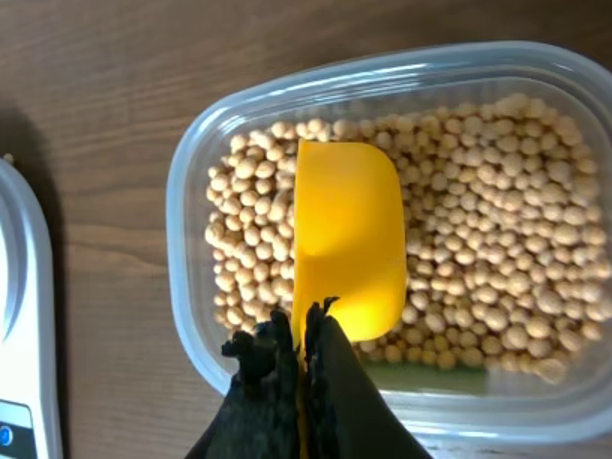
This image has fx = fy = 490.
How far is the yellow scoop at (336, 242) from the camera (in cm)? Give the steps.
Real span ≈ 3.1 cm
Opposite edges: (296, 242), (404, 244)
Apparent span = sqrt((404 - 296)^2 + (244 - 242)^2) = 108 px
Depth = focal length * real span / apparent span = 490 * 3.1 / 108 = 14.1 cm
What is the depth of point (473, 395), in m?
0.149
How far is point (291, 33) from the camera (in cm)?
25.0
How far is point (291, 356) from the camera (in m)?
0.083
